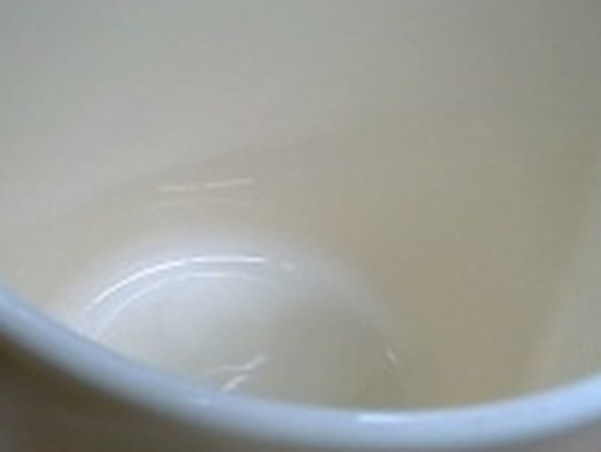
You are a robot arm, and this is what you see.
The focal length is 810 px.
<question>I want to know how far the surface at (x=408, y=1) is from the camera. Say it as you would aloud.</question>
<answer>one hundred nine millimetres</answer>
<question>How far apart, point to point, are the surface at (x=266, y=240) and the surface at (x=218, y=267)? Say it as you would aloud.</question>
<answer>ten millimetres</answer>
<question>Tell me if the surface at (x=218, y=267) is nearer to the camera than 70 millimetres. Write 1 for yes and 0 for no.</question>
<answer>0</answer>
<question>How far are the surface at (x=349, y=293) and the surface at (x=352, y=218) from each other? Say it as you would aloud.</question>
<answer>fourteen millimetres</answer>
